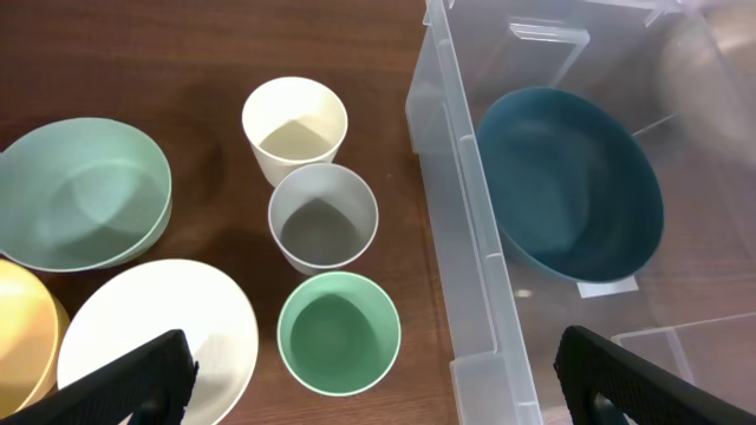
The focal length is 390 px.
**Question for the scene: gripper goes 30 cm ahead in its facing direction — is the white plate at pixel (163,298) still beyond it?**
No

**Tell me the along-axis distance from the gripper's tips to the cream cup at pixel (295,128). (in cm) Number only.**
27.8

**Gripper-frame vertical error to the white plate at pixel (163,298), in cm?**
down 11.1

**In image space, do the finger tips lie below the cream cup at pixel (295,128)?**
Yes

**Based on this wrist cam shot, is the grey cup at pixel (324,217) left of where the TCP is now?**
Yes

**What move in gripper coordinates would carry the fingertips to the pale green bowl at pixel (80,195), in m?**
left 0.246, then down 0.052, then forward 0.215

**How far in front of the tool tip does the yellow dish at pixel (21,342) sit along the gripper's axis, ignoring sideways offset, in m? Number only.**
0.130

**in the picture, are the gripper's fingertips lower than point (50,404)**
No

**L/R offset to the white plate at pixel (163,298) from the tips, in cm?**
left 16.2

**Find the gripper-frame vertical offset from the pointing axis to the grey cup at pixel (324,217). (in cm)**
down 8.3

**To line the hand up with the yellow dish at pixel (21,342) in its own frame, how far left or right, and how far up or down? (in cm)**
left 25.3, then down 12.8

